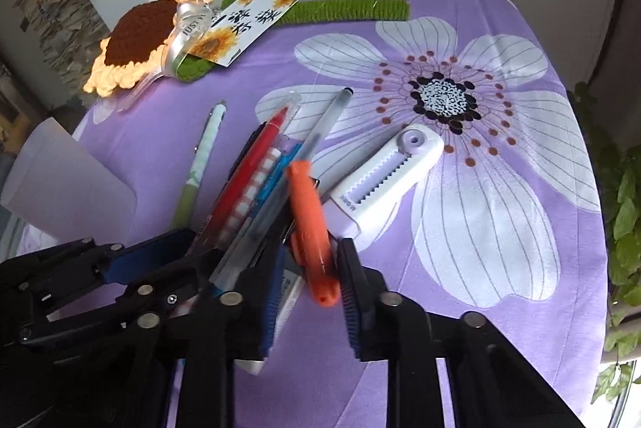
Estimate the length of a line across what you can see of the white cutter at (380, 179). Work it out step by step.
Actual size ≈ 2.6 cm
Endpoints: (361, 164), (402, 197)
Apparent size = √((402 − 361)² + (197 − 164)²) = 53 px
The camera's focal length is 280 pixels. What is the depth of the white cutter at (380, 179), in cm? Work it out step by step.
Depth = focal length × actual size / apparent size = 280 × 2.6 / 53 = 13.7 cm
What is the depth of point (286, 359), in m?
0.109
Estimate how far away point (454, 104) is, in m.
0.162
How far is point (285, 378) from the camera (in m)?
0.104
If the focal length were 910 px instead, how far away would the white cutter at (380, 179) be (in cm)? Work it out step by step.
Depth = focal length × actual size / apparent size = 910 × 2.6 / 53 = 44.6 cm
